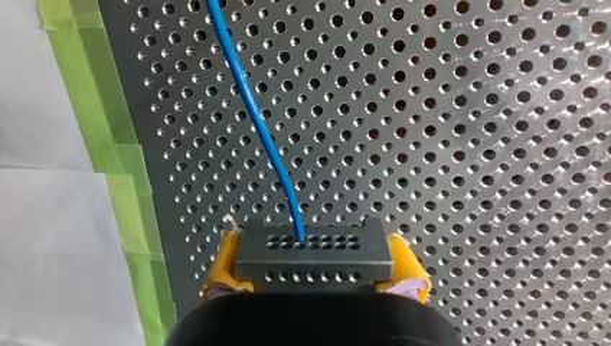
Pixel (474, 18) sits 28 cm from the camera.
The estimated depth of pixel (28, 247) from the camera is 45 cm.
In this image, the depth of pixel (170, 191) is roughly 37 cm.
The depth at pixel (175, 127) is 35 cm.
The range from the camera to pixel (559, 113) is 29 cm.
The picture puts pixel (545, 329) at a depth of 36 cm.
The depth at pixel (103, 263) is 43 cm.
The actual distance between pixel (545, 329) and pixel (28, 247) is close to 49 cm.
